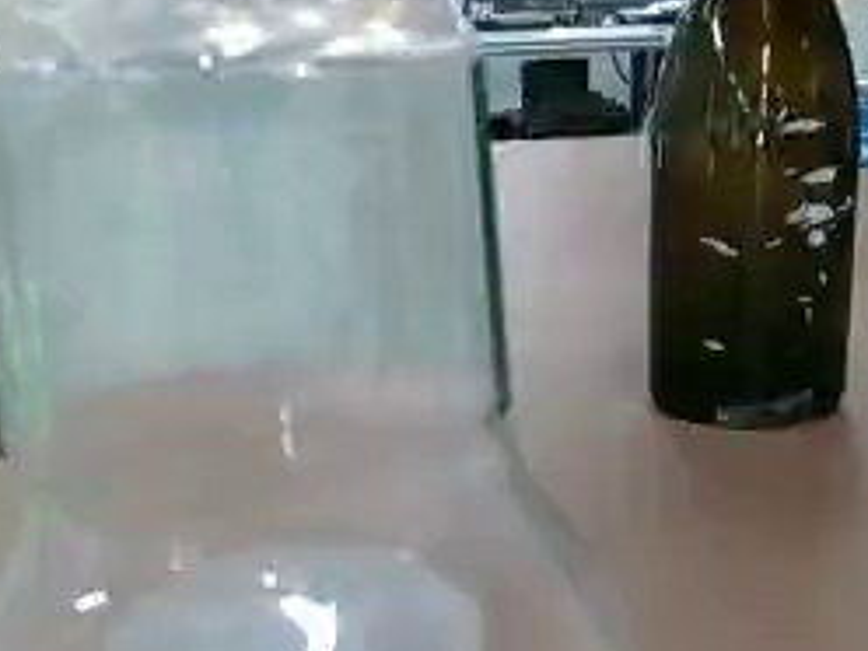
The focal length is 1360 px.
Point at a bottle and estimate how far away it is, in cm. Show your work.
Position in the image: (750, 134)
Endpoints: (673, 45), (845, 45)
Apparent size = 845 - 673 = 172 px
Physical size ~ 6.8 cm
Distance from the camera = focal length * physical size / apparent size = 1360 * 6.8 / 172 = 53.8 cm
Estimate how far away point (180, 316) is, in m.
0.096
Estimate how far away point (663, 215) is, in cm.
57.1
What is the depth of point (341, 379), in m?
0.098
